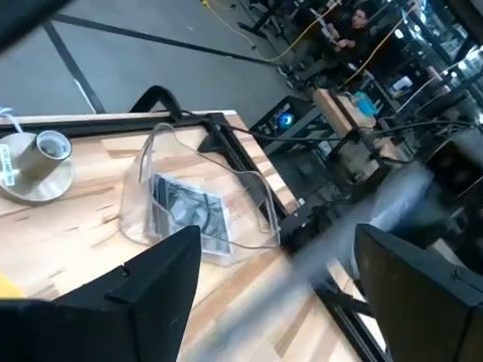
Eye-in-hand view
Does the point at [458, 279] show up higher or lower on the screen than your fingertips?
Lower
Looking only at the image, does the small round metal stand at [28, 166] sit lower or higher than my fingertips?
Higher
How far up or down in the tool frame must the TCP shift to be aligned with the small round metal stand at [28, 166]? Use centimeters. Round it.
Down 6 centimeters
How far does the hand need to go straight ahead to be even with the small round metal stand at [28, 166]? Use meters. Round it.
0.27 meters
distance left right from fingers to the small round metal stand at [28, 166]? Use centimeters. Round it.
Left 28 centimeters
